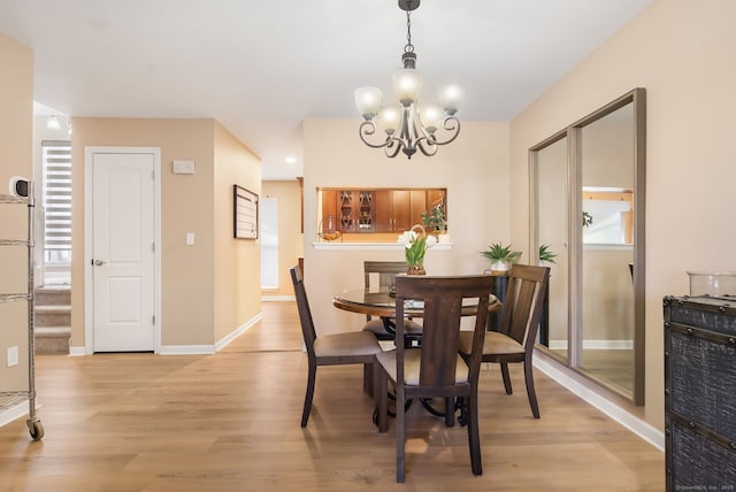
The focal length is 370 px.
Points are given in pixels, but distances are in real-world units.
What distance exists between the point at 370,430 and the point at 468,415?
683 mm

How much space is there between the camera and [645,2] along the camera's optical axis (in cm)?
205

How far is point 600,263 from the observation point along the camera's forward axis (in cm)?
374

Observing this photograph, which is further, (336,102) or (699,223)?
(336,102)

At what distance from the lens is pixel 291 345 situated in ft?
13.5

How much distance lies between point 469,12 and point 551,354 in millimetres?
2698

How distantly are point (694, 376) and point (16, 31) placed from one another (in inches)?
158

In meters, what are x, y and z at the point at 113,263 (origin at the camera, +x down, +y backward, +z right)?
(0.18, -3.82, -2.64)

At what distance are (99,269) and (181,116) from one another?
1.79 metres

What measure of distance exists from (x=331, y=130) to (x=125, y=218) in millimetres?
2330

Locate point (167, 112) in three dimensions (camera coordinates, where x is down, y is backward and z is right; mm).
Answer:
(-1343, -3699, -2011)

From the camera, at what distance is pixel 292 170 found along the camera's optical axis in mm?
6496

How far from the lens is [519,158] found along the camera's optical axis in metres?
3.79

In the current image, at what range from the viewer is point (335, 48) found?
8.31ft

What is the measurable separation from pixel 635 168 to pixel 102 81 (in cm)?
392

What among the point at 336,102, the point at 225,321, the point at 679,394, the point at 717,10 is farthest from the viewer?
the point at 225,321

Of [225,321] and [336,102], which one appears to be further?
[225,321]

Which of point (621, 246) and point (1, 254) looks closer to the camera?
point (1, 254)

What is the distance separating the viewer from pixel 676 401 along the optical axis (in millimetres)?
1424

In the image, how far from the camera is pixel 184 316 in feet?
12.7

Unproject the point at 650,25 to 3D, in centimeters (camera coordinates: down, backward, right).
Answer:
(-124, -207, 158)

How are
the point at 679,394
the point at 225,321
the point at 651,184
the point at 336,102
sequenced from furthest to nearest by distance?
the point at 225,321 → the point at 336,102 → the point at 651,184 → the point at 679,394

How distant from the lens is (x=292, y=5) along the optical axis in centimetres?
208
